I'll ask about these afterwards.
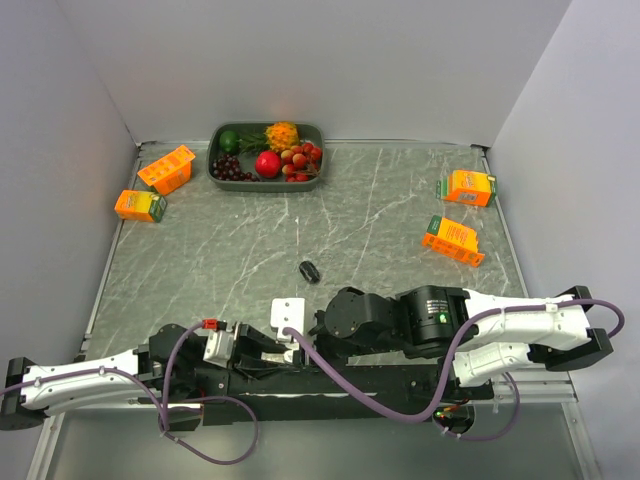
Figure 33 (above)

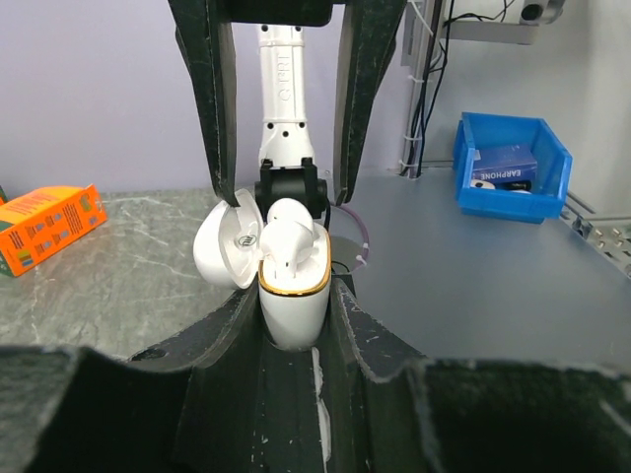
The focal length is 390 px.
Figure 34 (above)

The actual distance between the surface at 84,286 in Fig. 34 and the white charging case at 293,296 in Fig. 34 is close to 0.503 meters.
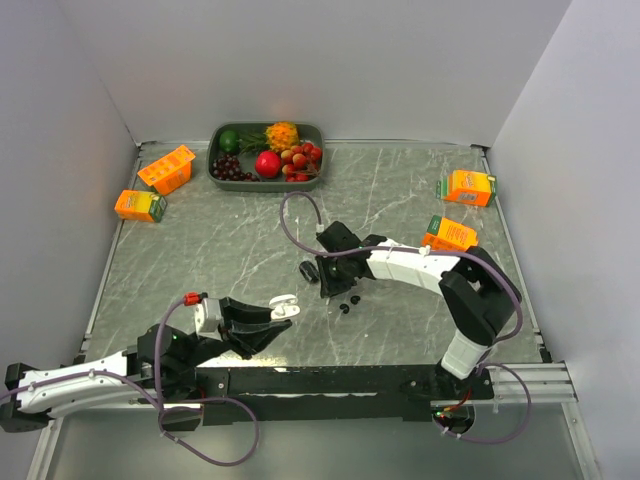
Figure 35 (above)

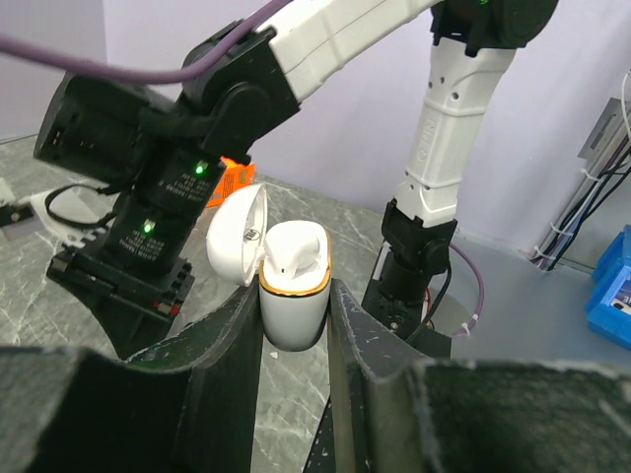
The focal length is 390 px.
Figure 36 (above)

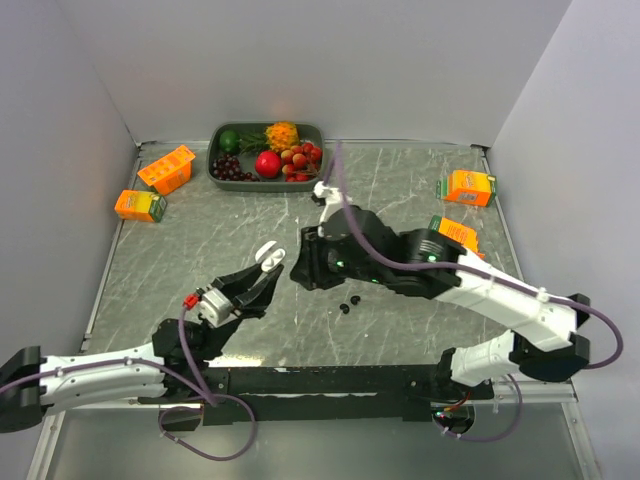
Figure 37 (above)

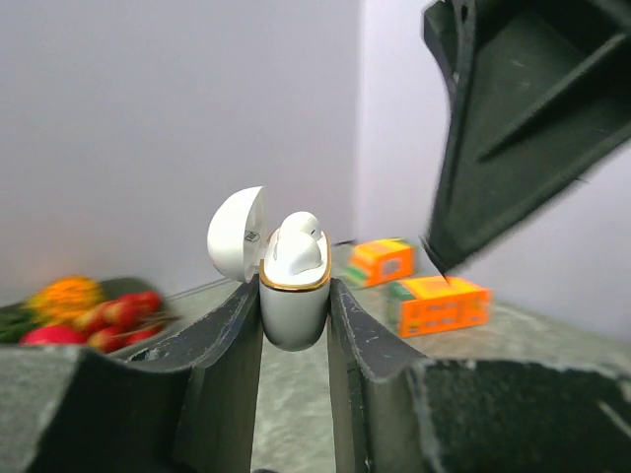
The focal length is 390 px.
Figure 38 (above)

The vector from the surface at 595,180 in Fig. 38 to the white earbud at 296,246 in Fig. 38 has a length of 0.692 meters.
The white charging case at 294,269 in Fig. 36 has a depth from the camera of 0.117 meters.
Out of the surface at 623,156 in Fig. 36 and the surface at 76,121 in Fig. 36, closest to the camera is the surface at 76,121 in Fig. 36.
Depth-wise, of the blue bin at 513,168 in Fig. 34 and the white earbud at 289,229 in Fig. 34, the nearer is the white earbud.
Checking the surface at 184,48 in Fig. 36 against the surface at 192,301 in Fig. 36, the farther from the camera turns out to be the surface at 184,48 in Fig. 36.
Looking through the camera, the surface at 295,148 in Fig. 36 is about 0.818 meters away.
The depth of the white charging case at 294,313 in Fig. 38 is 0.119 meters.
